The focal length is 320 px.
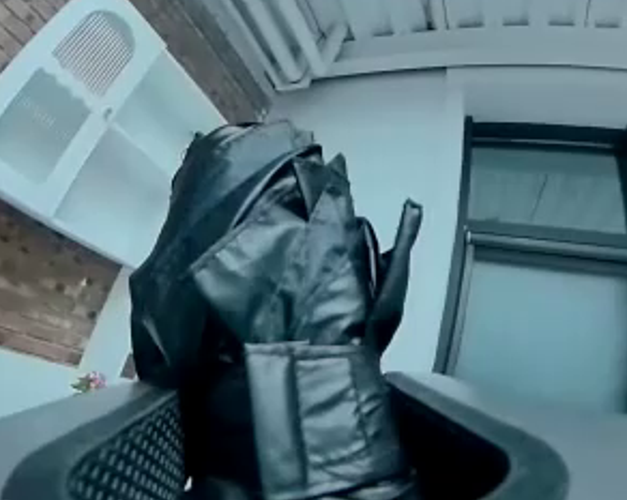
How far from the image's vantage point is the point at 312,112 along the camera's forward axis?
180.1cm

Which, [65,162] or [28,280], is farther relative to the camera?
[28,280]

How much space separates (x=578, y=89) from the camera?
125.1 centimetres

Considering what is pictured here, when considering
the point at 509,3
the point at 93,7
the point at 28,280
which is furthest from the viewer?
the point at 509,3

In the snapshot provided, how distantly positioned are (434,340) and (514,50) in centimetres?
142.3

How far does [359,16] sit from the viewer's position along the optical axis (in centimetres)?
157.9

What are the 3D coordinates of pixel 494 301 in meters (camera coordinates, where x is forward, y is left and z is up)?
(1.368, -0.808, -0.241)

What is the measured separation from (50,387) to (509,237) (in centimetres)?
192.4

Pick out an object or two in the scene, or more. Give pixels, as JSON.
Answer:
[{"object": "umbrella", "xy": [267, 301]}]

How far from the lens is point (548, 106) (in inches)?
55.82

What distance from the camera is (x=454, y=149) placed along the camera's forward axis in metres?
1.348

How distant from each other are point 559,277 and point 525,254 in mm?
187

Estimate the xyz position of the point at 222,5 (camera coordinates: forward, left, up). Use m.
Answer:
(1.348, 0.457, 1.257)

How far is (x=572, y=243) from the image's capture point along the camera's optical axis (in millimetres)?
1242

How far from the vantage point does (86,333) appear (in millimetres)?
1122

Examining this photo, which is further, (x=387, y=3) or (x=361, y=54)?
(x=361, y=54)

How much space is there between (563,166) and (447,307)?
107.3 centimetres

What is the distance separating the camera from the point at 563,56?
3.930 feet
